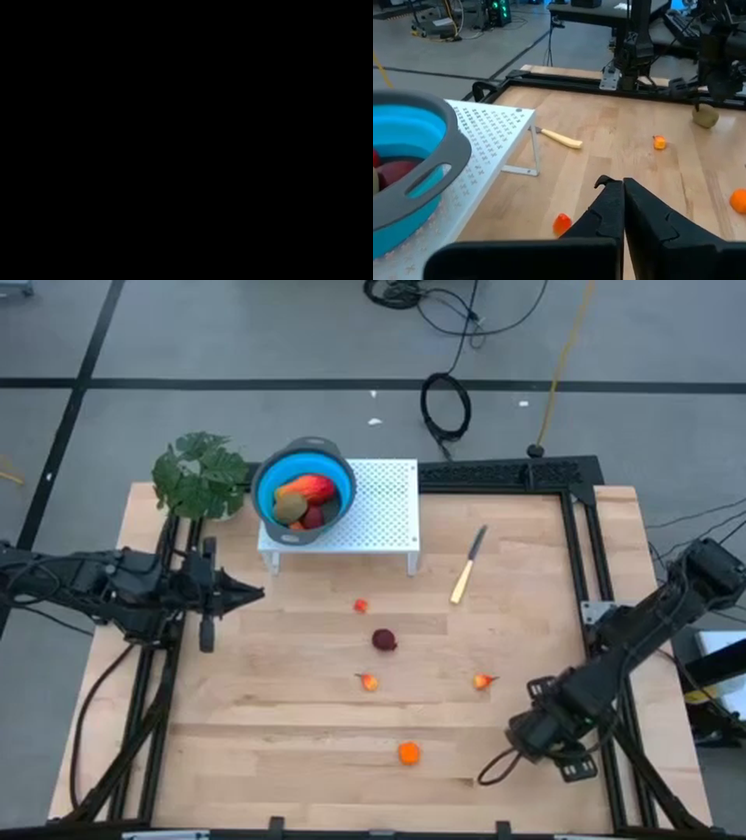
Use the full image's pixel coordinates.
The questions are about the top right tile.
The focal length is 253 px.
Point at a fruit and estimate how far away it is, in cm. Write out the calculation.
Pixel: (704, 116)
Edge pixels: (693, 109), (717, 121)
Size in the image = sqrt((717 - 693)**2 + (121 - 109)**2) = 27 px
Real size ~ 6.5 cm
Distance from the camera = focal length * real size / size in the image = 253 * 6.5 / 27 = 60.9 cm
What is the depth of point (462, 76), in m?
2.915
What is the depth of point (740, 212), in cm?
42.8
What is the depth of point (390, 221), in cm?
14.1
